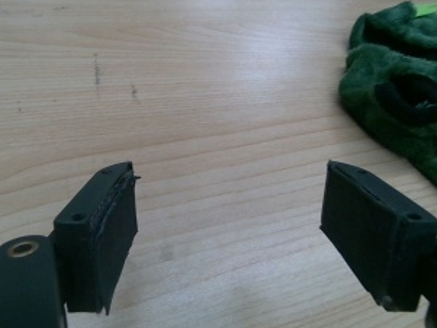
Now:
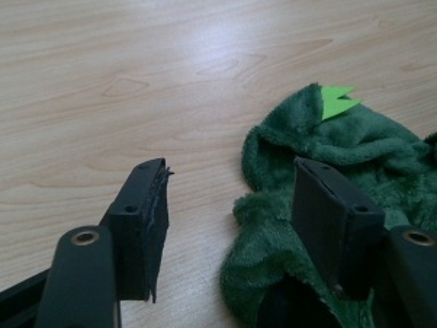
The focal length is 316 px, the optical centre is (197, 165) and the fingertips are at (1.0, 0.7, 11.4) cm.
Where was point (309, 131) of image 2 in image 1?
[405, 22]
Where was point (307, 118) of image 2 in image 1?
[403, 14]
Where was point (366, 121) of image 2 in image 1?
out of view
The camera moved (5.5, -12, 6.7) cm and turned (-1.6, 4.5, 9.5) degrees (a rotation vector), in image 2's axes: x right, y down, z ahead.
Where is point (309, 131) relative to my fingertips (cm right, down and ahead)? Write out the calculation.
In image 1: (405, 22)
Lens distortion: small
With the camera's turn undone = (405, 22) rotated by (1.6, -4.5, -9.5) degrees = (348, -12)
Disparity in y = -12 − 131 = -143 px
Pixels from centre = -12 − 165 = -177 px
Depth = (focal length × move down − pixels from centre × move ahead) / disparity = (316 × (-12) − (-177) × 6.7) / (-143) = (-3792 − (-1185.9)) / (-143) = -2606.1 / (-143) = 18.2 cm
Right of the camera = (x − centre x) × depth / focal length = (309 − 197) × 18.2 / 316 = 6.5 cm
Down from the camera = (y − centre y) × depth / focal length = (131 − 165) × 18.2 / 316 = -2.0 cm
From the fingertips = (right, down, depth) − fingertips = (6.5, -2.0, 18.2) − (1.0, 0.7, 11.4) = (5.5, -2.7, 6.8) cm
Between the fingers? no
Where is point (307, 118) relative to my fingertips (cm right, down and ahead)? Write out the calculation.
In image 1: (403, 14)
Lens distortion: small
With the camera's turn undone = (403, 14) rotated by (1.6, -4.5, -9.5) degrees = (345, -19)
Disparity in y = -19 − 118 = -137 px
Pixels from centre = -19 − 165 = -184 px
Depth = (focal length × move down − pixels from centre × move ahead) / disparity = (316 × (-12) − (-184) × 6.7) / (-137) = (-3792 − (-1232.8)) / (-137) = -2559.2 / (-137) = 18.7 cm
Right of the camera = (x − centre x) × depth / focal length = (307 − 197) × 18.7 / 316 = 6.5 cm
Down from the camera = (y − centre y) × depth / focal length = (118 − 165) × 18.7 / 316 = -2.8 cm
From the fingertips = (right, down, depth) − fingertips = (6.5, -2.8, 18.7) − (1.0, 0.7, 11.4) = (5.5, -3.5, 7.3) cm
Between the fingers? no
